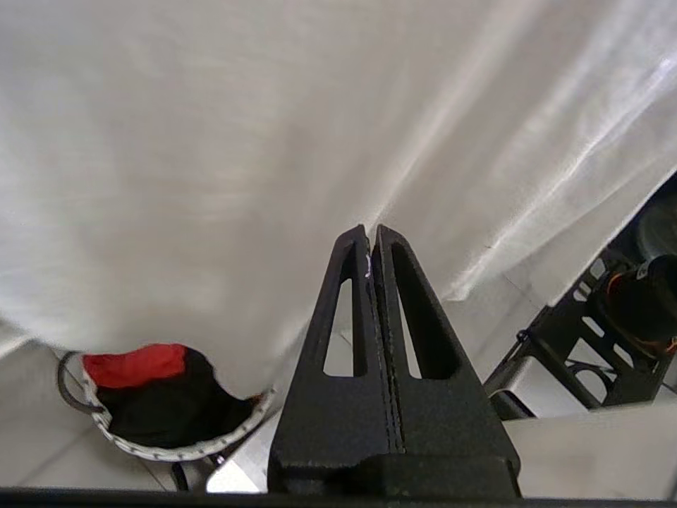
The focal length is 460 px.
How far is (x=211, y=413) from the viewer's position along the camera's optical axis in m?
0.849

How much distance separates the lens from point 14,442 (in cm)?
97.5

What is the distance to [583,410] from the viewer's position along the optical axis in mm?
466

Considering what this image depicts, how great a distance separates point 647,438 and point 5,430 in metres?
1.189

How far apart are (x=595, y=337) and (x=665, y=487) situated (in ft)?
1.086

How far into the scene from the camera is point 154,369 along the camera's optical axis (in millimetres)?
826

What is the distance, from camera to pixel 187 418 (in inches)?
32.41

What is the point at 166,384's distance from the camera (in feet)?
2.729

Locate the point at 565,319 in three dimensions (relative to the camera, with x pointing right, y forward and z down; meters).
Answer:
(0.251, 0.513, 0.072)

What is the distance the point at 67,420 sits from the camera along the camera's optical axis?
102.1 centimetres

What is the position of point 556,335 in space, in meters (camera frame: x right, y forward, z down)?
(0.236, 0.501, 0.088)

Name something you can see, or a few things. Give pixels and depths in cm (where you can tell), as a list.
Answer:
- red cloth (135,363)
- black garment (174,410): 81.9 cm

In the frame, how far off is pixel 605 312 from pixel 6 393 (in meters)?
1.182

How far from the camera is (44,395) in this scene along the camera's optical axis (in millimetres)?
1031
